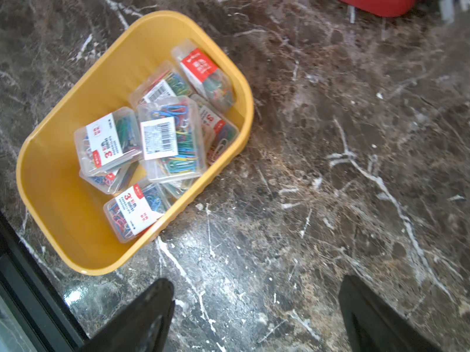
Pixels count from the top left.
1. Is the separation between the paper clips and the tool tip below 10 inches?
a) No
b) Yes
b) Yes
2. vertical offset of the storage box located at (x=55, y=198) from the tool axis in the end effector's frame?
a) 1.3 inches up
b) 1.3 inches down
b) 1.3 inches down
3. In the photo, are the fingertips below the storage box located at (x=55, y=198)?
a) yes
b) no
a) yes
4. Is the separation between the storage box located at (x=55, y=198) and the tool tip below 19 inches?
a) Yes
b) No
a) Yes
